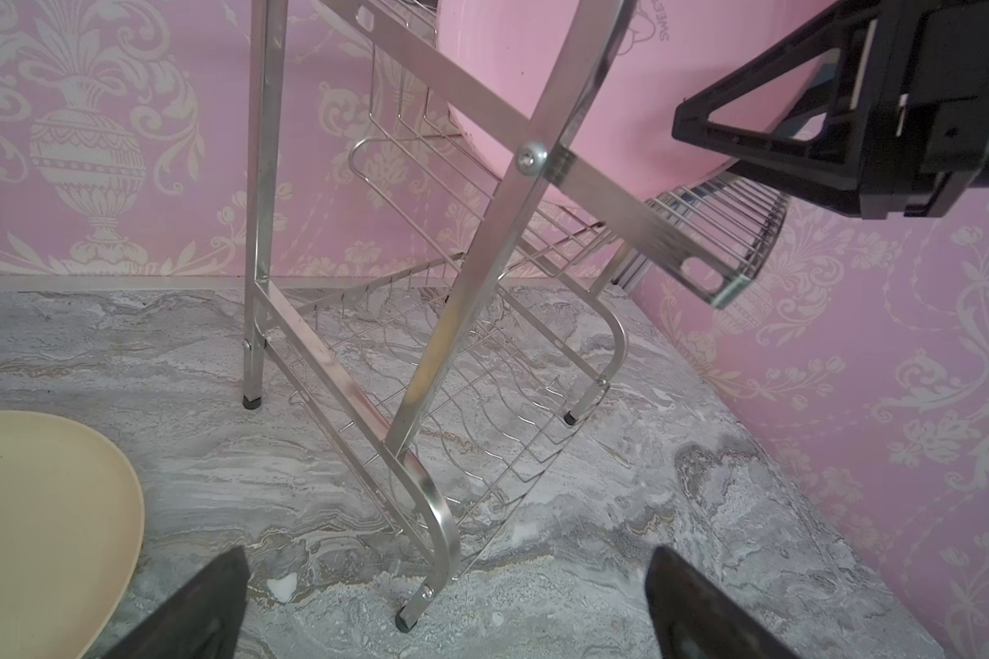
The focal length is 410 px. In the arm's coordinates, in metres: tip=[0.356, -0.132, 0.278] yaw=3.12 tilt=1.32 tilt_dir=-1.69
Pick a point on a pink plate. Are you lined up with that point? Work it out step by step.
Pink plate: pixel (705, 22)
Going straight down, the gripper lands: below the image
Error right in the image ≈ 0.109 m
Error up in the image ≈ 0.233 m
Image right, in the arm's axes = (cos(yaw), sin(yaw)) = (cos(3.12), sin(3.12)) = (-1.000, 0.022)
Image up, in the arm's axes = (-sin(yaw), cos(yaw)) = (-0.022, -1.000)
Move = error right × image right + error up × image up = 0.109 × (-1.000, 0.022) + 0.233 × (-0.022, -1.000) = (-0.114, -0.231) m
Goal = tip + move = (0.356, -0.132) + (-0.114, -0.231) = (0.242, -0.363) m
Distance to move = √((-0.114)² + (-0.231)²) = 0.258 m
Lined up (within 0.02 m)? 0.258 ≥ 0.02, so no
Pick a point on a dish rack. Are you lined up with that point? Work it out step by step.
Dish rack: pixel (473, 396)
Going straight down, the gripper lands: below the image
Error right in the image ≈ 0.141 m
Error up in the image ≈ 0.296 m
Image right, in the arm's axes = (cos(yaw), sin(yaw)) = (cos(3.12), sin(3.12)) = (-1.000, 0.022)
Image up, in the arm's axes = (-sin(yaw), cos(yaw)) = (-0.022, -1.000)
Move = error right × image right + error up × image up = 0.141 × (-1.000, 0.022) + 0.296 × (-0.022, -1.000) = (-0.148, -0.293) m
Goal = tip + move = (0.356, -0.132) + (-0.148, -0.293) = (0.208, -0.425) m
Distance to move = √((-0.148)² + (-0.293)²) = 0.328 m
Lined up (within 0.02 m)? 0.328 ≥ 0.02, so no
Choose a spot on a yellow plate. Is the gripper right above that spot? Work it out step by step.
Yellow plate: pixel (4, 508)
Going straight down, the gripper lands: below the image
Error right in the image ≈ -0.219 m
Error up in the image ≈ 0.100 m
Image right, in the arm's axes = (cos(yaw), sin(yaw)) = (cos(3.12), sin(3.12)) = (-1.000, 0.022)
Image up, in the arm's axes = (-sin(yaw), cos(yaw)) = (-0.022, -1.000)
Move = error right × image right + error up × image up = -0.219 × (-1.000, 0.022) + 0.100 × (-0.022, -1.000) = (0.217, -0.105) m
Goal = tip + move = (0.356, -0.132) + (0.217, -0.105) = (0.573, -0.237) m
Distance to move = √(0.217² + (-0.105)²) = 0.241 m
Lined up (within 0.02 m)? 0.241 ≥ 0.02, so no
